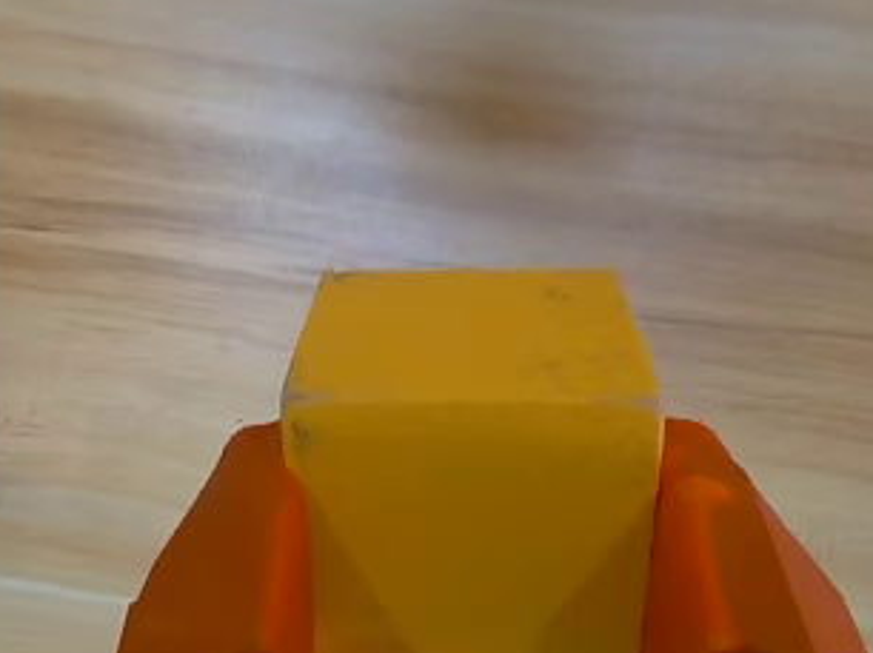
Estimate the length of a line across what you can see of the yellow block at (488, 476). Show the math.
Actual size ≈ 4.0 cm
Edges: (298, 476), (657, 476)
Apparent size = 657 − 298 = 359 px
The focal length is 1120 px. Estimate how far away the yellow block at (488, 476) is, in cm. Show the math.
Distance = focal length × actual size / apparent size = 1120 × 4.0 / 359 = 12.5 cm
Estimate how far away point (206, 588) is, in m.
0.110
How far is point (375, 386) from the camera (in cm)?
12.4
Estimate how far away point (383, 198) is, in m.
0.244
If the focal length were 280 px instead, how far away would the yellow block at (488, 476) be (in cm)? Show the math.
Distance = focal length × actual size / apparent size = 280 × 4.0 / 359 = 3.1 cm
